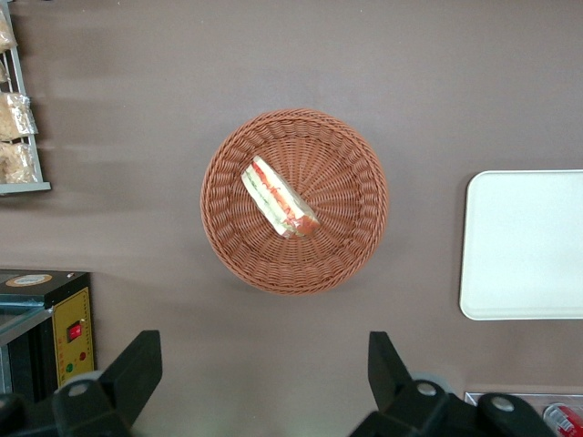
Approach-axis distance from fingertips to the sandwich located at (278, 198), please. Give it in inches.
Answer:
13.8 inches
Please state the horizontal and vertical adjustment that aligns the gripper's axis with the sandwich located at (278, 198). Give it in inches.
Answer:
0.3 inches left / 1.2 inches up
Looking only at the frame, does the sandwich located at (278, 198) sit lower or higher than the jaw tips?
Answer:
higher
